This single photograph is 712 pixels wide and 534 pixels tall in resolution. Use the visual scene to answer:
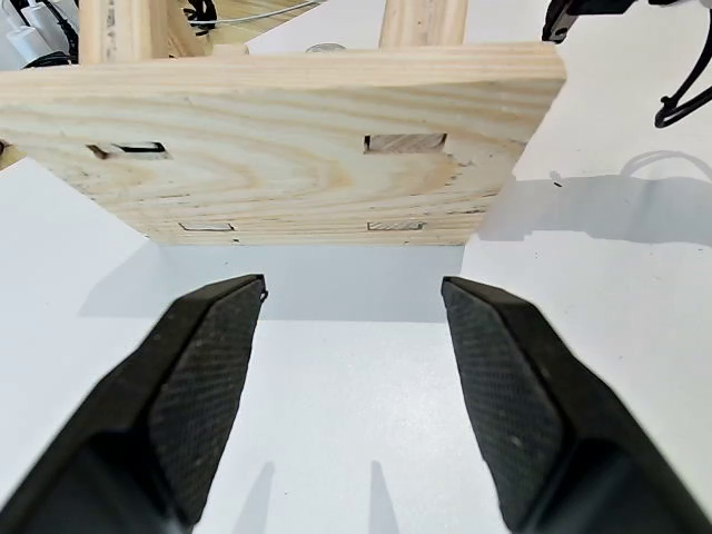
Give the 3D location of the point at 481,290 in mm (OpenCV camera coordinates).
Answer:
(31, 4, 83)

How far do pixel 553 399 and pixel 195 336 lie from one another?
0.208 ft

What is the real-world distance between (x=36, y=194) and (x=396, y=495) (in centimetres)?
38.8

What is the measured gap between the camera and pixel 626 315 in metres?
0.21

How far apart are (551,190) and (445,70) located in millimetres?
213

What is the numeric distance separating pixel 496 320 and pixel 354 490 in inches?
5.48

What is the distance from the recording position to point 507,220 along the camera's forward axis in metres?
0.26

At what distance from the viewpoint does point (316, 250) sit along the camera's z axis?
0.25 metres

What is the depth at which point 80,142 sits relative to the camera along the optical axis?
146 millimetres

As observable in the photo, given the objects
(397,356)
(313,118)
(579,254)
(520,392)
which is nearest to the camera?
(520,392)

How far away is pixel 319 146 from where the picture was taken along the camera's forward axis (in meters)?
0.14

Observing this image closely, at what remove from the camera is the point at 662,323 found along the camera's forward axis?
0.21 meters

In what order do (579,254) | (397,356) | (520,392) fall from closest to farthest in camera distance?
(520,392), (397,356), (579,254)

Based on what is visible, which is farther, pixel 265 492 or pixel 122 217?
pixel 122 217

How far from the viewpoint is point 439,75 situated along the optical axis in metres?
0.11

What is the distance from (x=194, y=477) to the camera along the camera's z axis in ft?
0.21

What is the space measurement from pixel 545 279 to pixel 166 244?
27.8 centimetres

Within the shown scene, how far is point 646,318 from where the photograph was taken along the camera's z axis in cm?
21.0

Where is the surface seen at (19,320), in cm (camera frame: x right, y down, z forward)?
(-23.0, 3.1, 23.0)

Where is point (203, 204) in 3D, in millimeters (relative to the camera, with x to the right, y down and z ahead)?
(-89, -42, 199)

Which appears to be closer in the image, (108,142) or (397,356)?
(108,142)

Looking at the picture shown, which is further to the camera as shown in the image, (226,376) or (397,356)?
(397,356)

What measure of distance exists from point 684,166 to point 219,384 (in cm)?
40.2
